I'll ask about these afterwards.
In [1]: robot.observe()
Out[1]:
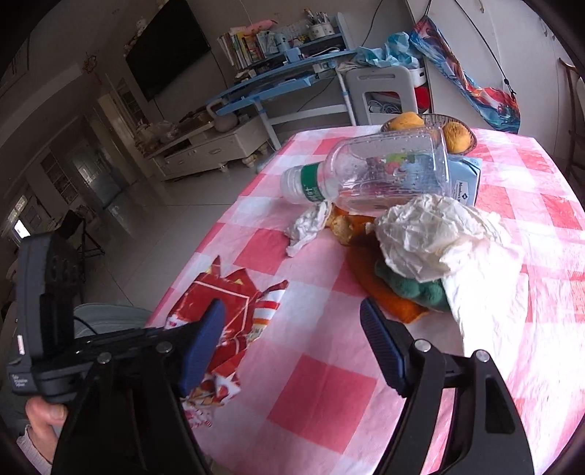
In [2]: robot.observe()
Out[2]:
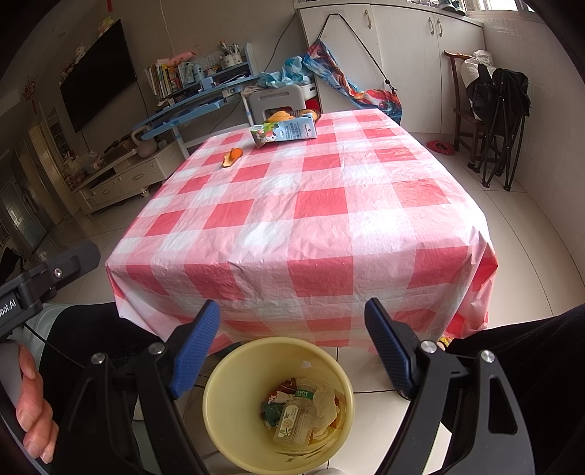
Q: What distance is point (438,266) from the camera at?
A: 17.4 centimeters
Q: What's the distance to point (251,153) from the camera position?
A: 40.6 centimeters
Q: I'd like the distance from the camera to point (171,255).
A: 22.9 centimeters
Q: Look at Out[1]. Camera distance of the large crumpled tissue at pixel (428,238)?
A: 9.6 centimeters
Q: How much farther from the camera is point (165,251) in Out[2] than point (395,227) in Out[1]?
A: 12.4 centimeters
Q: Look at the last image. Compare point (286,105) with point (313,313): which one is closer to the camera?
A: point (313,313)
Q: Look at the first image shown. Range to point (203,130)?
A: 142.0 centimeters
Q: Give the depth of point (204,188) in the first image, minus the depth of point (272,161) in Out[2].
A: 125.0 centimeters
